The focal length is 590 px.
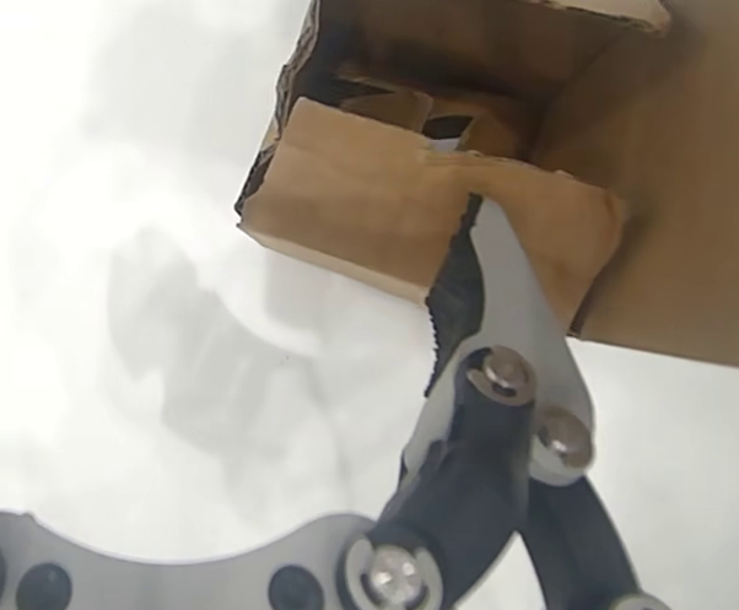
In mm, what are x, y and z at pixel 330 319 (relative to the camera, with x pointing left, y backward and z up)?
(14, -227, -6)

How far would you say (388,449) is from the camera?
229mm

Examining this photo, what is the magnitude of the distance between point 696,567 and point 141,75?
0.258 metres

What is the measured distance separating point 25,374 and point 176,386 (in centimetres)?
6.4

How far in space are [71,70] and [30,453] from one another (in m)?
0.160

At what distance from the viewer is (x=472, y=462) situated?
8.3cm

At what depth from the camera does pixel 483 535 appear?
0.265 feet

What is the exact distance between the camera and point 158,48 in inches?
8.68

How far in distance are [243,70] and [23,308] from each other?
0.134 meters

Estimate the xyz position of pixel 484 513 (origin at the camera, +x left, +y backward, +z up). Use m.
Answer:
(-0.012, -0.081, -0.024)

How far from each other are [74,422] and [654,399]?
20.4 cm

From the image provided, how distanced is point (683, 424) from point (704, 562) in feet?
0.143

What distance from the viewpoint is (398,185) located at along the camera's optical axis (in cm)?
13.8

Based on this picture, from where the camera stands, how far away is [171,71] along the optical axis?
8.70 inches

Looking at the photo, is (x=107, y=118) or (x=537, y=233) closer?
(x=537, y=233)

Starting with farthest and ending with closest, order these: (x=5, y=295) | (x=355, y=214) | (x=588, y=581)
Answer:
(x=5, y=295), (x=355, y=214), (x=588, y=581)

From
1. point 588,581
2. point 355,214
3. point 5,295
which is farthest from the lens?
point 5,295

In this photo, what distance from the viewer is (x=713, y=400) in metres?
0.236

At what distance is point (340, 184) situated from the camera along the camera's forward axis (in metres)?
0.139

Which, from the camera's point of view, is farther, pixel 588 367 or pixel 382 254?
pixel 588 367

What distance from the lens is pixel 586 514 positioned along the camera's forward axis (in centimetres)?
9.0

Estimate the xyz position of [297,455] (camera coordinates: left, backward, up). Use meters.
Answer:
(0.026, -0.227, -0.054)

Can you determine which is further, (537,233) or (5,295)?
(5,295)
